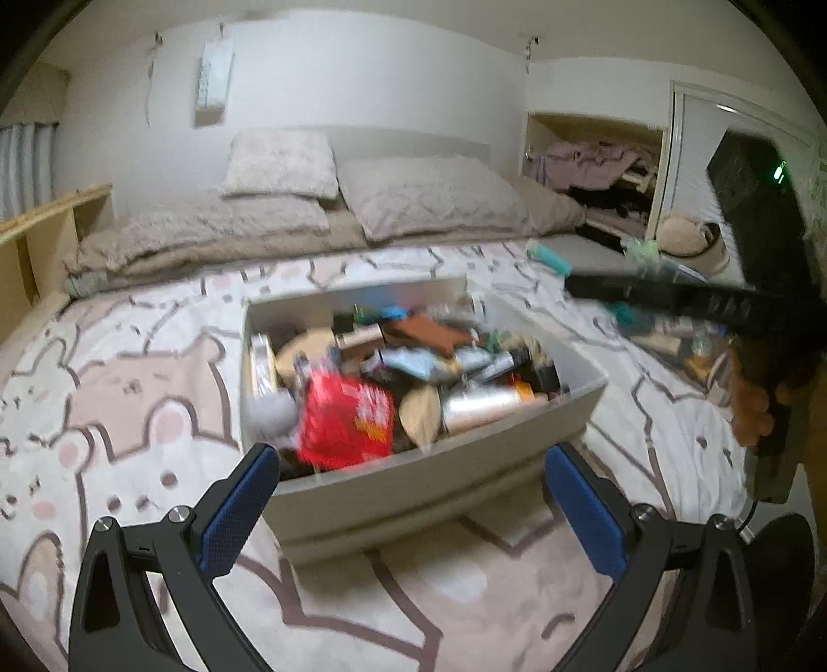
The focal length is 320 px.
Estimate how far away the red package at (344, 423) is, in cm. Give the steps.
Actual span ≈ 6.4 cm
Endpoints: (303, 415), (392, 433)
Span in pixels = √((392 − 303)² + (433 − 415)²) = 91 px
Distance from the camera = focal length × actual span ÷ span in pixels = 320 × 6.4 ÷ 91 = 22.5 cm
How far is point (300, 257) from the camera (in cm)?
80.6
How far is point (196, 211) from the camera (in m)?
0.671
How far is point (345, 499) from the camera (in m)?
0.174
